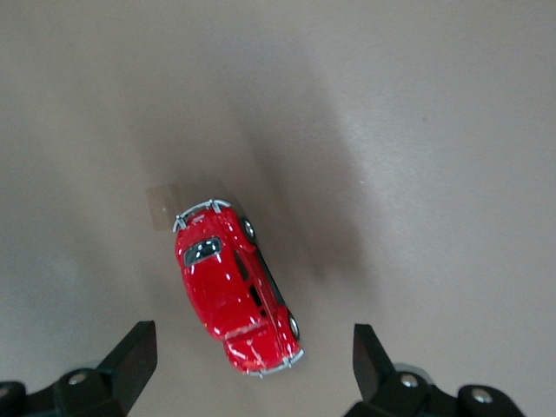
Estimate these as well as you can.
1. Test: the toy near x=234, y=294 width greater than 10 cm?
nope
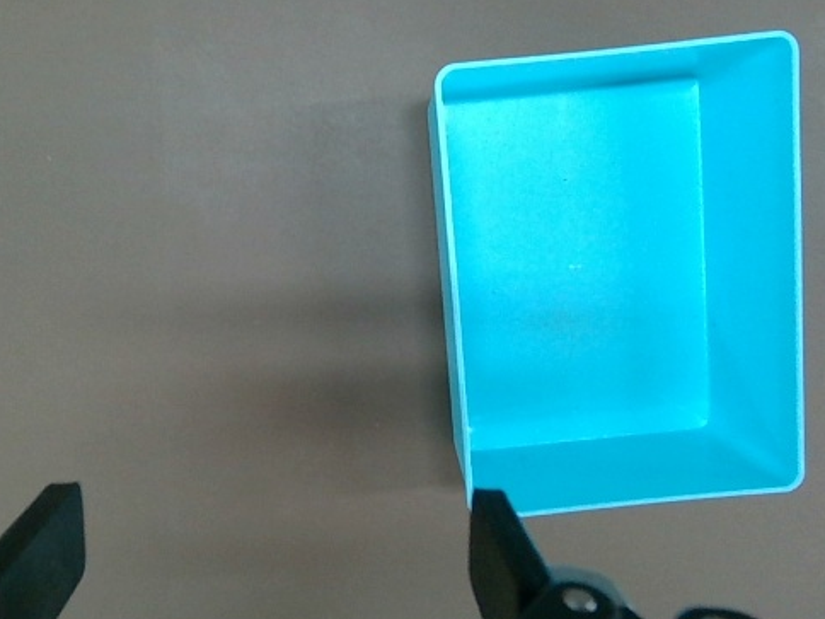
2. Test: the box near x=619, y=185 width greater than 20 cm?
yep
